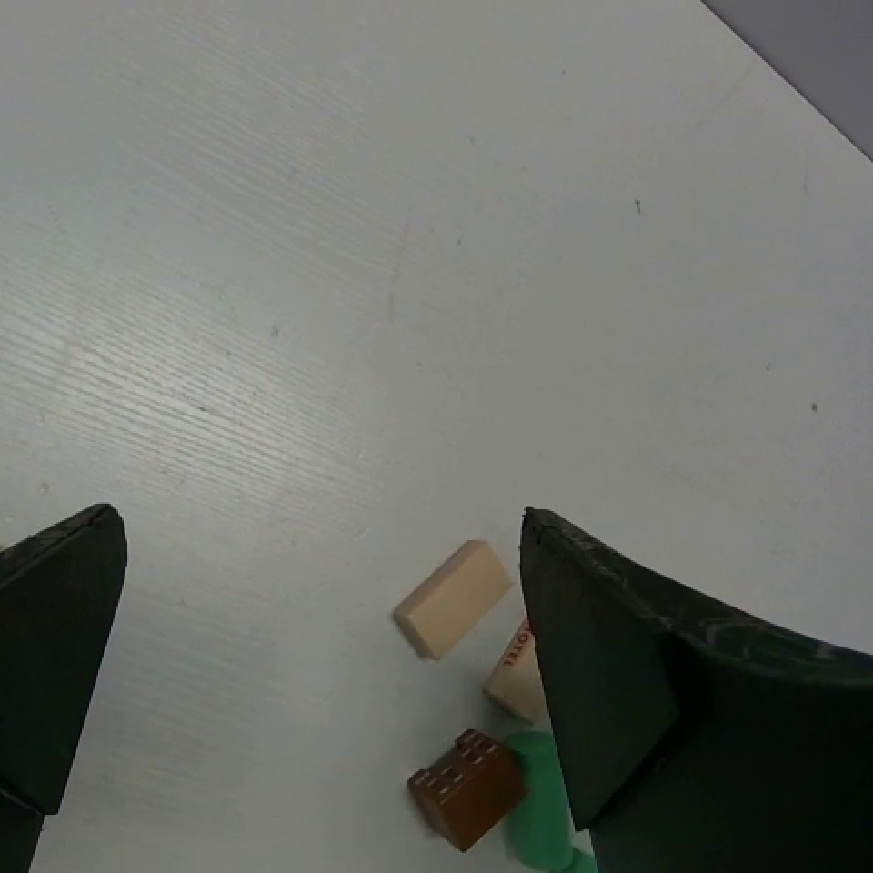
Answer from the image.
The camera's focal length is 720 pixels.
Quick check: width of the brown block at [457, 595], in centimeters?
My estimate is 3.3 centimetres.
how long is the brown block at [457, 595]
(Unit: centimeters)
I make the brown block at [457, 595] about 6.2 centimetres.
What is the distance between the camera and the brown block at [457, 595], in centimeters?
About 35.8 centimetres from the camera.
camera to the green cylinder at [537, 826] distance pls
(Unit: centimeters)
Estimated at 35.9 centimetres.
